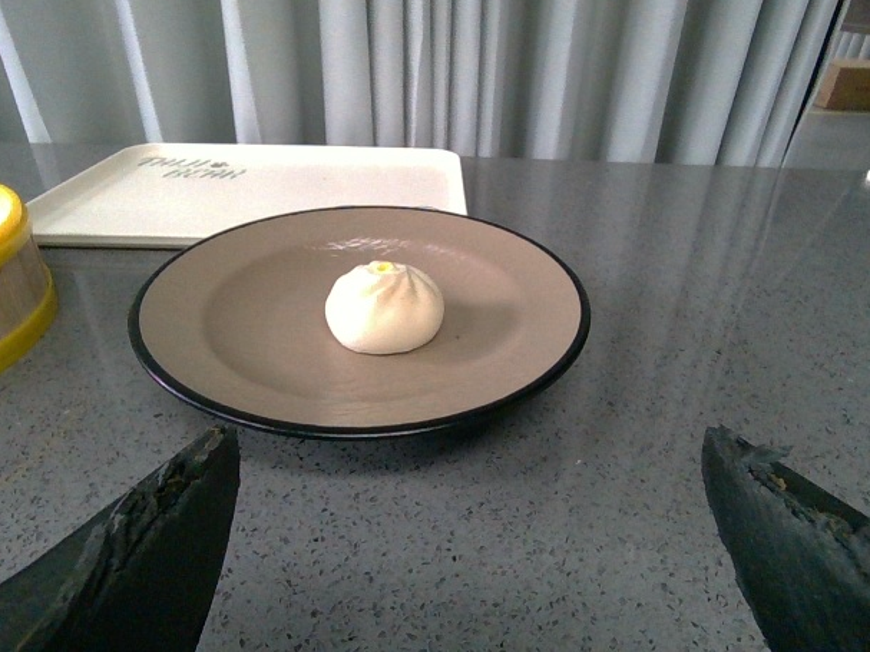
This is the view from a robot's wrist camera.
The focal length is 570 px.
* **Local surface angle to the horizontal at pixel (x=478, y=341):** 18°
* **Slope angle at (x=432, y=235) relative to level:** 33°
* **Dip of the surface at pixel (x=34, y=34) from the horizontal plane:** 87°
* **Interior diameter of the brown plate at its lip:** 20 cm
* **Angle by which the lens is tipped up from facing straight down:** 59°
